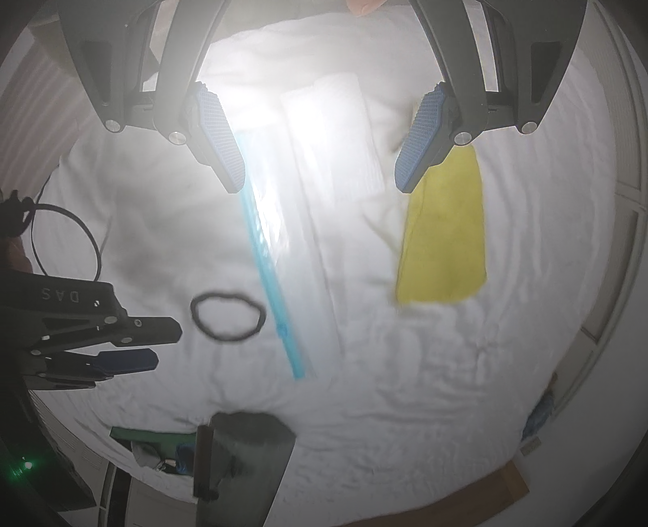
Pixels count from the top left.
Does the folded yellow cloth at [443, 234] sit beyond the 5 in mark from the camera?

yes

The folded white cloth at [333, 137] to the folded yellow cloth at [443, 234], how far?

5.3 in

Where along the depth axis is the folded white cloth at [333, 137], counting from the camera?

7.3 in

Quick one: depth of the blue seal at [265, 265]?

8.7 in

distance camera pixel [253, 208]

8.0 in

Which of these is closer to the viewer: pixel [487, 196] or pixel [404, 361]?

pixel [487, 196]

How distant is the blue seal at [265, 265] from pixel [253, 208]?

2.1 in

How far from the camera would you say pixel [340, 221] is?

8.5 in

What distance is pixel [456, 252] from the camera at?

8.9 in

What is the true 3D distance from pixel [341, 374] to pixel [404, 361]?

3.3 in

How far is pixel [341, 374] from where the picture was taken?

11.3 in

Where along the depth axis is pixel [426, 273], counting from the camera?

9.3 in

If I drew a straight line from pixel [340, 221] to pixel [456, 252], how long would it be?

4.8 in

